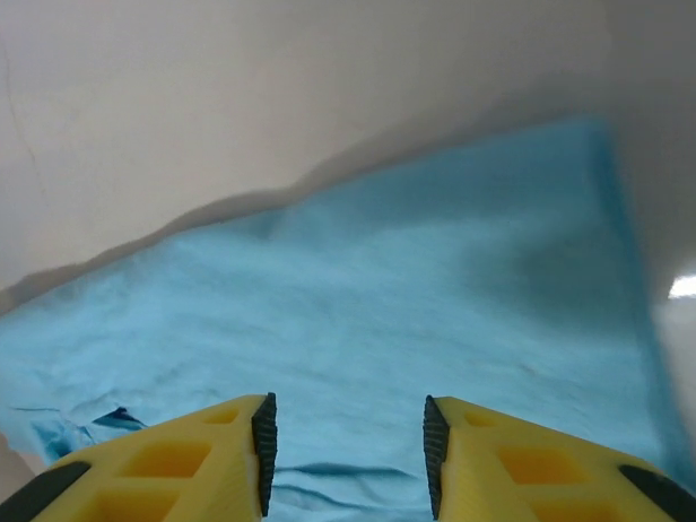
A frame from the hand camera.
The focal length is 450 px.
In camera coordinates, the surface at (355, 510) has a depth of 8in.
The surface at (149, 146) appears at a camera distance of 6in.
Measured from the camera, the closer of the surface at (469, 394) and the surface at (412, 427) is the surface at (469, 394).
